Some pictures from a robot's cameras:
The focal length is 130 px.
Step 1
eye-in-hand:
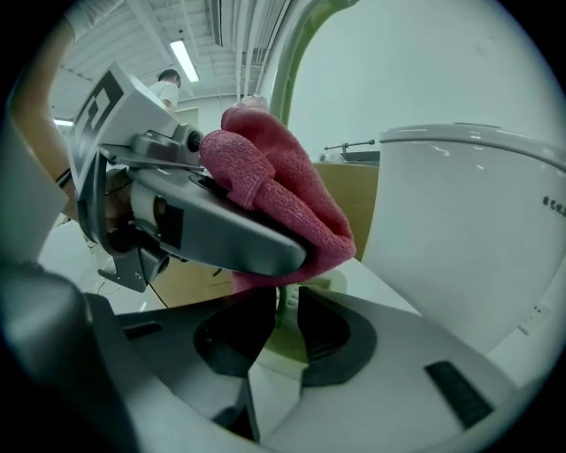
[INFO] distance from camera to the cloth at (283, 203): 8.1 cm
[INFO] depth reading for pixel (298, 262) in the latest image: 9.0 cm
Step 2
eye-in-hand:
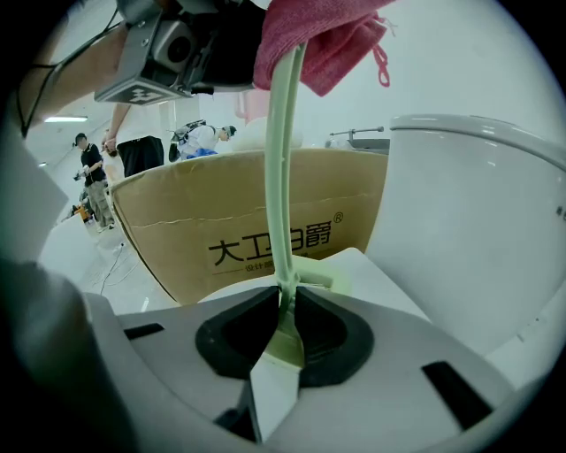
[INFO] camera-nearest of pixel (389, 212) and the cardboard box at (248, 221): Pixel (389, 212)
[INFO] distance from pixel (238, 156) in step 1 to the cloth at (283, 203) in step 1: 4.0 cm
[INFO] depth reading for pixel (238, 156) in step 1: 7.4 cm
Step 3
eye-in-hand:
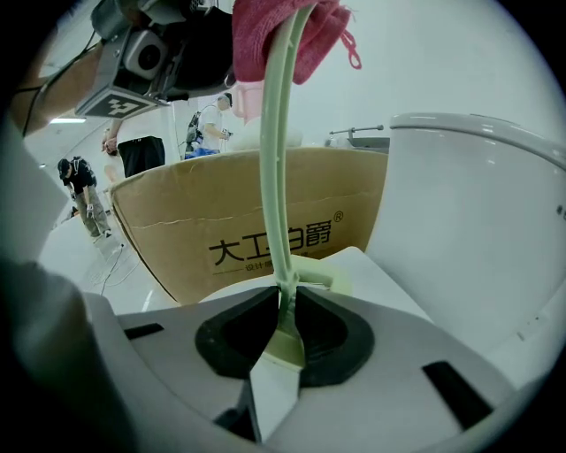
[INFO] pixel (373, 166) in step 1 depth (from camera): 36.7 cm
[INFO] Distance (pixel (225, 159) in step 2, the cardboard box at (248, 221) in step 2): 15.1 cm
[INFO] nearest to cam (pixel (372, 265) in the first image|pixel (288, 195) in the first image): Pixel (288, 195) in the first image
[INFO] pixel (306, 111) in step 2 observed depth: 90.0 cm
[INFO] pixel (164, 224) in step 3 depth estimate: 26.4 cm
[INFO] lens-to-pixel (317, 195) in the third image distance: 34.1 cm
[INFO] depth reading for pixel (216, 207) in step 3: 28.5 cm
